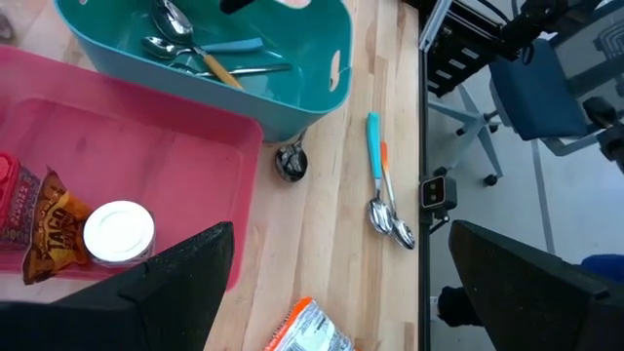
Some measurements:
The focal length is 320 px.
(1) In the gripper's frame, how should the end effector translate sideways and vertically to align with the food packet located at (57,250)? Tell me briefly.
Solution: Go 0.198 m to the left and 0.071 m down.
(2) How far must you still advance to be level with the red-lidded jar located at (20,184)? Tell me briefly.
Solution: 0.133 m more.
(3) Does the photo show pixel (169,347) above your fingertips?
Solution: No.
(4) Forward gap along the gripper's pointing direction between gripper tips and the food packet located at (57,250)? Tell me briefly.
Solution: Close to 0.099 m.
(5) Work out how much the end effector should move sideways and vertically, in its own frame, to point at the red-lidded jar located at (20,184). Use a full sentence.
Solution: The gripper should go 0.242 m to the left and 0.033 m down.
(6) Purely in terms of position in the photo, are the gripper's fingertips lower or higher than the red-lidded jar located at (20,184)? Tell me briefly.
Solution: In the photo, the gripper's fingertips appear lower than the red-lidded jar located at (20,184).
